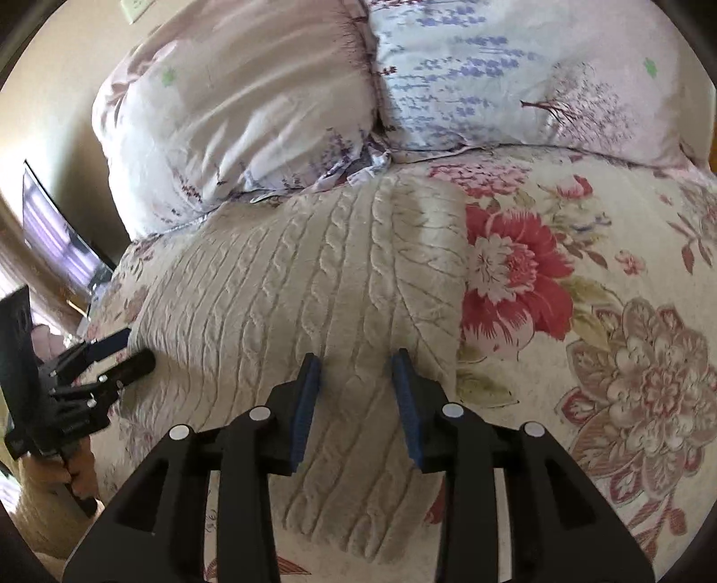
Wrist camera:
<question>What depth does the camera see pixel [491, 308] at?</question>
<answer>about 14.6 cm</answer>
<question>Is pixel [451, 357] nearer the camera than pixel [227, 235] is?</question>
<answer>yes</answer>
<question>What depth would a depth sensor at the camera report for pixel [420, 189]?</question>
<answer>about 16.6 cm</answer>
<question>What is the true 3D distance from pixel [451, 357] to pixel [563, 174]?</question>
<answer>about 22.5 cm</answer>
<question>Tell me how far into the scene pixel [182, 399] sits, measured from the camera.</question>
<answer>about 13.2 cm</answer>
